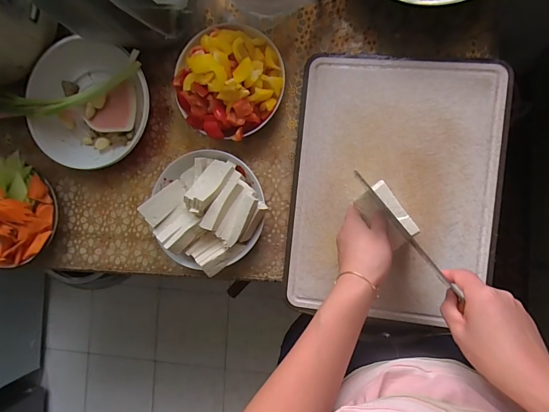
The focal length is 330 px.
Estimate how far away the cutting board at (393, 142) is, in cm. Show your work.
Edges: (402, 57), (402, 321)
Real span ~ 39.3 cm
Span in pixels = 321 - 57 = 264 px
Depth = focal length * real span / span in pixels = 330 * 39.3 / 264 = 49.1 cm
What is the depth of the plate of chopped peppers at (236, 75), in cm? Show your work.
Edges: (228, 24), (228, 139)
Real span ~ 17.1 cm
Span in pixels = 139 - 24 = 115 px
Depth = focal length * real span / span in pixels = 330 * 17.1 / 115 = 49.1 cm
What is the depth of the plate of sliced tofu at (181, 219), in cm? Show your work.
Edges: (159, 244), (255, 175)
Real span ~ 18.2 cm
Span in pixels = sqrt((255 - 159)**2 + (244 - 175)**2) = 118 px
Depth = focal length * real span / span in pixels = 330 * 18.2 / 118 = 50.9 cm
